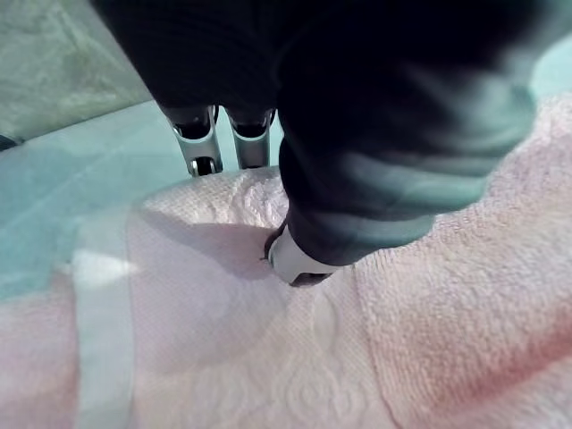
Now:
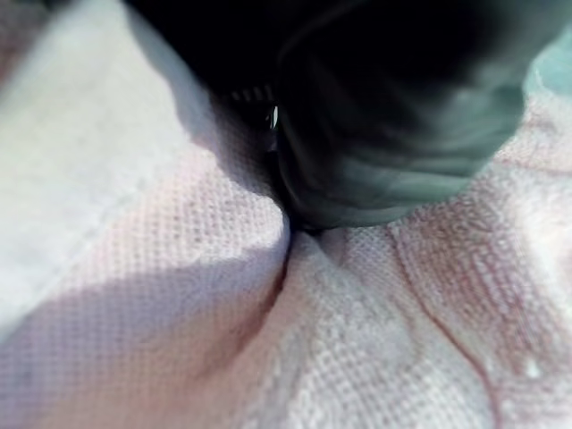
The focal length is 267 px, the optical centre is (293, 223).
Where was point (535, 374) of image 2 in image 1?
out of view
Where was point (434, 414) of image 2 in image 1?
out of view
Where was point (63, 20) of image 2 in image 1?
out of view
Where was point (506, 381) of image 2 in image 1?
out of view
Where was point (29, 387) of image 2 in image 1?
out of view
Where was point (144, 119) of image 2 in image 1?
out of view
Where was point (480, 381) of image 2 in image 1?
out of view
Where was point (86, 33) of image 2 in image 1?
out of view
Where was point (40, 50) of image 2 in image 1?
out of view
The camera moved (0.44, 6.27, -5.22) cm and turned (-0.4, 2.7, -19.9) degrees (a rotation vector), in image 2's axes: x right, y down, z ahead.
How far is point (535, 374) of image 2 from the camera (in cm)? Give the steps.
In image 1: out of view, so can't triangulate
Depth by eye: about 8.3 cm
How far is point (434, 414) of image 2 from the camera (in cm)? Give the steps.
In image 1: out of view, so can't triangulate
Depth by eye: about 7.2 cm
